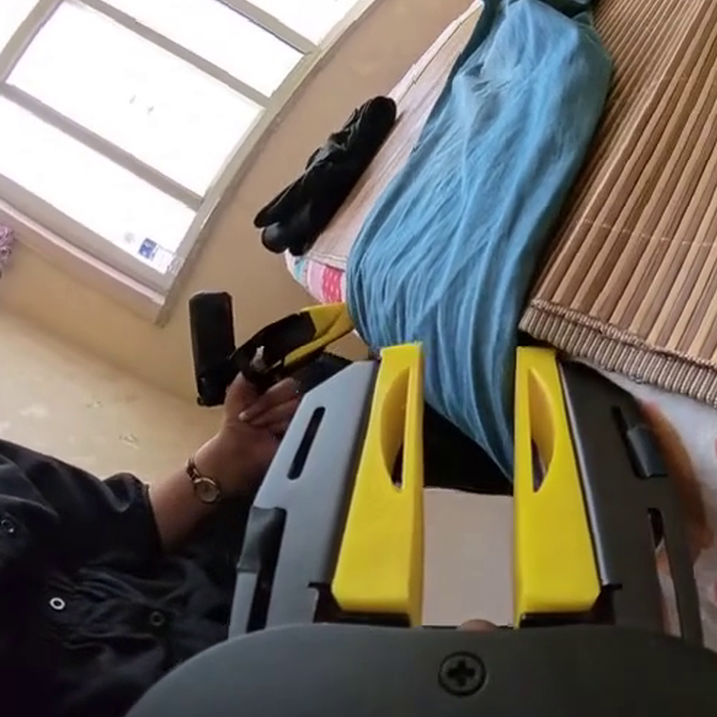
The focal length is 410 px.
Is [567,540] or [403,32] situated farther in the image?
[403,32]

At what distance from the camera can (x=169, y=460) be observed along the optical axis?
1.24 metres

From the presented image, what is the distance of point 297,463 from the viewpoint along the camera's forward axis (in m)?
0.09

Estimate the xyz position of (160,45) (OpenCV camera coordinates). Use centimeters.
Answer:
(-94.4, -130.9, 140.2)

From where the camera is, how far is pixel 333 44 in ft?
4.53

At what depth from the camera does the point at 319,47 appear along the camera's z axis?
1.45 metres

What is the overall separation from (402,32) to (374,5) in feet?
0.57

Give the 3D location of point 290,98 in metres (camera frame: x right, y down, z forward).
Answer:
(-0.313, -0.995, 1.426)

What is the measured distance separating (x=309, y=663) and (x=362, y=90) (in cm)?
177.8

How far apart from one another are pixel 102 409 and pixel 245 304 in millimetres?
652

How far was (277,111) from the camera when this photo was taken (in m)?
1.44

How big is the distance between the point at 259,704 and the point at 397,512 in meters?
0.04

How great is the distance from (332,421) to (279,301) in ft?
5.13

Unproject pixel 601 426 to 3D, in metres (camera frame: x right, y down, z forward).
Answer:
(0.053, 0.015, 0.078)

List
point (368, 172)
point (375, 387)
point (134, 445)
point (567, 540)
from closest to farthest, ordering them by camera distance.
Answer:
point (567, 540), point (375, 387), point (368, 172), point (134, 445)

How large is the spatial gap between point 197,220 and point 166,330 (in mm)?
442

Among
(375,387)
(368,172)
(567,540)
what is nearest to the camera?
(567,540)

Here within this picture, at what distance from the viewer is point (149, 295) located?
153.7cm

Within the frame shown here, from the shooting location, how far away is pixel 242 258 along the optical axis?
1562 millimetres

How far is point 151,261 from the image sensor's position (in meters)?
1.60

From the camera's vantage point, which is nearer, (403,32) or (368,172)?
(368,172)

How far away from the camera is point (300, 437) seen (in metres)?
0.09

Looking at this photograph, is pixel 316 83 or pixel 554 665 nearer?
pixel 554 665
